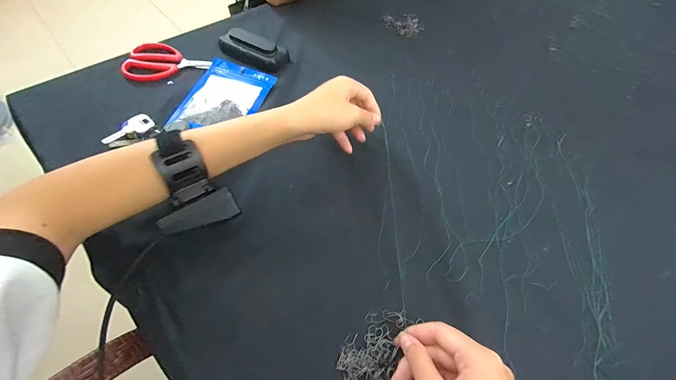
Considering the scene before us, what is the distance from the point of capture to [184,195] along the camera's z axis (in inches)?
10.38

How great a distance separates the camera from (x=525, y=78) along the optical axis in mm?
478

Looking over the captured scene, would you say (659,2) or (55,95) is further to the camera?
(659,2)

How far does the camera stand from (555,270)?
299 millimetres

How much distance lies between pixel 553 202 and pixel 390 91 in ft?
0.841

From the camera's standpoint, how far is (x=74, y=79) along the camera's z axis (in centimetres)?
39.3

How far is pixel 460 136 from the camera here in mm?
399

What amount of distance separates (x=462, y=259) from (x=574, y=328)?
115 millimetres

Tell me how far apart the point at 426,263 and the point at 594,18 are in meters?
0.709

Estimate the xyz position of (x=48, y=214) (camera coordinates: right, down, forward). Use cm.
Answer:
(-21.1, 1.8, 20.9)

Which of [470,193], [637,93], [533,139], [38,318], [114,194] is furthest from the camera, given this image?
[637,93]

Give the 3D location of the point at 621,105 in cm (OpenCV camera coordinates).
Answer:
(44.9, -13.4, 45.5)

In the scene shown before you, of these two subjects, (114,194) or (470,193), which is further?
(470,193)

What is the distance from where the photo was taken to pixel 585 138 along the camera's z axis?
405mm

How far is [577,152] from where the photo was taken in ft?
1.297

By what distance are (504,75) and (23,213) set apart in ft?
1.997

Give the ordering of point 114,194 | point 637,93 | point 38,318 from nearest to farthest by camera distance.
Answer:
point 38,318 → point 114,194 → point 637,93

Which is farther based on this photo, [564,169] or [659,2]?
[659,2]

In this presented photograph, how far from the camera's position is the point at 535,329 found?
0.881ft

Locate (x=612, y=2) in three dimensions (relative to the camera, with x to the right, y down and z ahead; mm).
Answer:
(631, -432, 660)

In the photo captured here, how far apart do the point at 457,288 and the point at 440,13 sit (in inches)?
21.16

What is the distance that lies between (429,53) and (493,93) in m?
0.129

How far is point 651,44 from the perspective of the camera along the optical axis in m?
0.580
